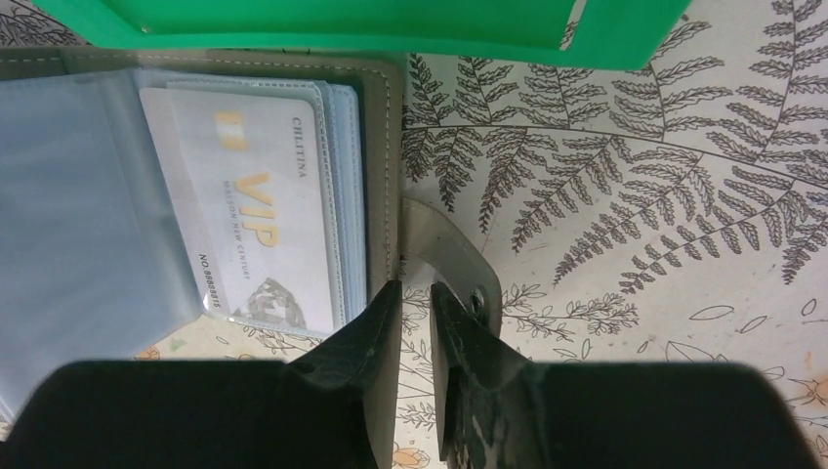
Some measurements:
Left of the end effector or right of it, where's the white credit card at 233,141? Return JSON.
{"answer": "left"}
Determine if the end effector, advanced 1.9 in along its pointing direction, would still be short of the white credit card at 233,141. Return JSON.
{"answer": false}
